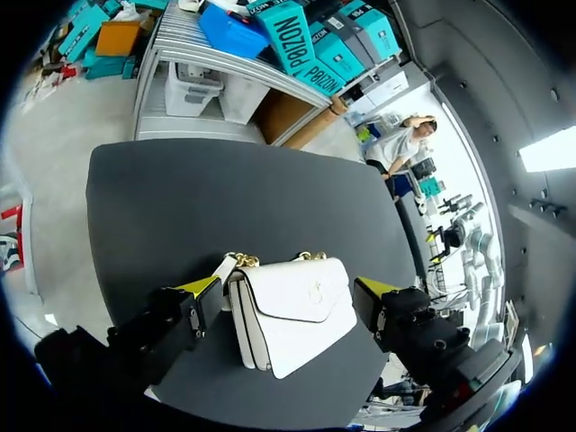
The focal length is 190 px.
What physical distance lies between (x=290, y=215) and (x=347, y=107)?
42.57 inches

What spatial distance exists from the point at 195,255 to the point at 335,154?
9.446 ft

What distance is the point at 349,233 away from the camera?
0.481 meters

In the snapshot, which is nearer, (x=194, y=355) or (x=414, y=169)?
(x=194, y=355)

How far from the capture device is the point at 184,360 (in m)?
0.145

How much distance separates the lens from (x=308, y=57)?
60.4 centimetres

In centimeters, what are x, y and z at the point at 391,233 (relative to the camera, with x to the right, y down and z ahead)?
(45.2, 8.5, 74.5)

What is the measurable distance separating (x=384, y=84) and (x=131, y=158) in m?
4.862

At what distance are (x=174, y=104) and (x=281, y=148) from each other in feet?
2.944

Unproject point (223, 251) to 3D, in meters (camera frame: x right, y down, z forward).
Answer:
(-0.085, 0.049, 0.239)

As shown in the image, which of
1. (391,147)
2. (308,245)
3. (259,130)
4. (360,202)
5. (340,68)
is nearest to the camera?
(308,245)

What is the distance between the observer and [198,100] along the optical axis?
0.869 m

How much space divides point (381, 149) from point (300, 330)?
1.965m

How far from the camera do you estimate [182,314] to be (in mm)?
61

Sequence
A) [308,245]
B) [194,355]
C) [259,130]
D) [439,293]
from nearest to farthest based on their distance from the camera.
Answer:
1. [194,355]
2. [308,245]
3. [259,130]
4. [439,293]

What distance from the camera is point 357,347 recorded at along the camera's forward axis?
0.343 metres

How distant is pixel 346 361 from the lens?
303 mm

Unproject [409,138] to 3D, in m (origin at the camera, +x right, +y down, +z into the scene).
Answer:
(1.221, -0.765, 1.525)

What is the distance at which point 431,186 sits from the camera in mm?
3842

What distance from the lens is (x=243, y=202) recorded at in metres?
0.291

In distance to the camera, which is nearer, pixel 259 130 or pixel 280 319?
pixel 280 319

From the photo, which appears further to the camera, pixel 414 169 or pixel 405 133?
pixel 414 169

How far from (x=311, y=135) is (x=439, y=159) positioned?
4.526 meters
